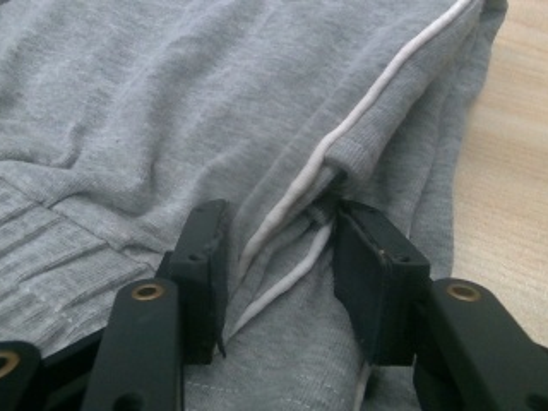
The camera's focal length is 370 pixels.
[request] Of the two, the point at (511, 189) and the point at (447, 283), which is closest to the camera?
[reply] The point at (447, 283)
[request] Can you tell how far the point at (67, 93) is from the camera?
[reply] Approx. 13.7 centimeters
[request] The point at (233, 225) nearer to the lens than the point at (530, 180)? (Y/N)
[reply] Y
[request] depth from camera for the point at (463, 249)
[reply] Approx. 11.3 centimeters
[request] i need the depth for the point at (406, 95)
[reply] Approx. 9.4 centimeters
